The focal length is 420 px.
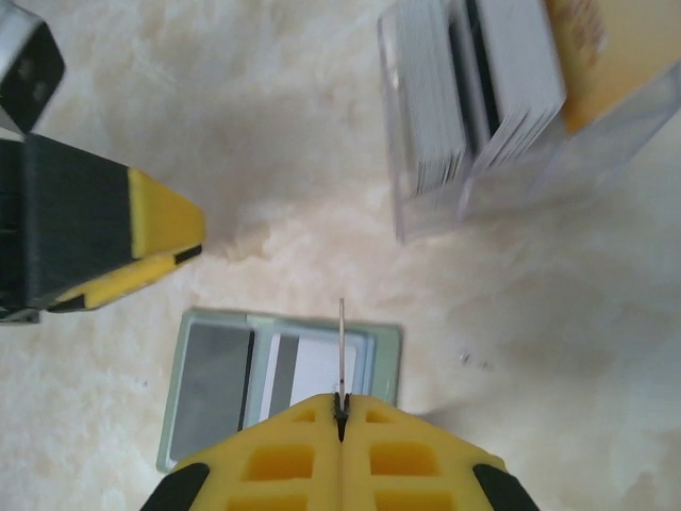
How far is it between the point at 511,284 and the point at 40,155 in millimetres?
196

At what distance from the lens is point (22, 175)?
143 millimetres

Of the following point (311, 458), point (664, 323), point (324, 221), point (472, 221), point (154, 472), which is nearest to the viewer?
point (311, 458)

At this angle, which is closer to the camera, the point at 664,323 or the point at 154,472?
the point at 664,323

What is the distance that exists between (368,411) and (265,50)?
0.304 metres

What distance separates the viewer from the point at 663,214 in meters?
0.171

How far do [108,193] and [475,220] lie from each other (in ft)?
0.533

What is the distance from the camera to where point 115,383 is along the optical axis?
0.313 metres

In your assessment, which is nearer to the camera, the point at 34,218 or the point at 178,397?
the point at 34,218

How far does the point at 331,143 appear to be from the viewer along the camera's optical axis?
0.264 meters

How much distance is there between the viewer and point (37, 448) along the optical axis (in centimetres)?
34.2

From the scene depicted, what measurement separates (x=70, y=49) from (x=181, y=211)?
45.3 centimetres

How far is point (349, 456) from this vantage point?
0.215 ft

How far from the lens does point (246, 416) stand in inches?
9.57

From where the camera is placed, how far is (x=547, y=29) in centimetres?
14.4

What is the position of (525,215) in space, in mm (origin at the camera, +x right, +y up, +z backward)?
(87, 21, -198)

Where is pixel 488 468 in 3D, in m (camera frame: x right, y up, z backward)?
(0.022, -0.031, -0.062)
